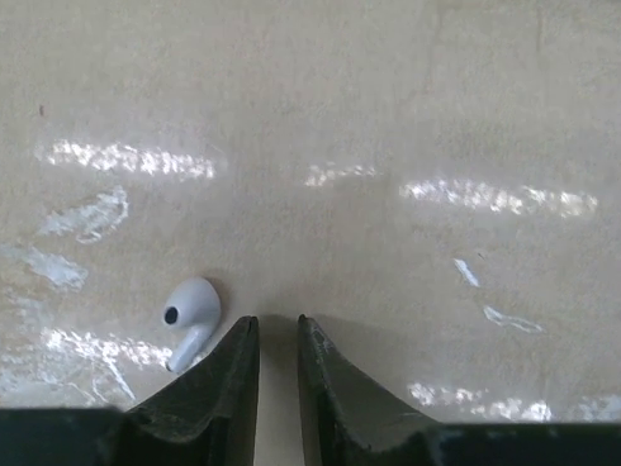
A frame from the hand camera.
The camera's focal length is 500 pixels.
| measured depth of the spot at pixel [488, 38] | 14.5cm |
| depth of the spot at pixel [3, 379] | 16.0cm |
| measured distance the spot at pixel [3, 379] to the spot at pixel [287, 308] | 10.1cm |
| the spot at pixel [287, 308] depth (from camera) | 15.2cm |
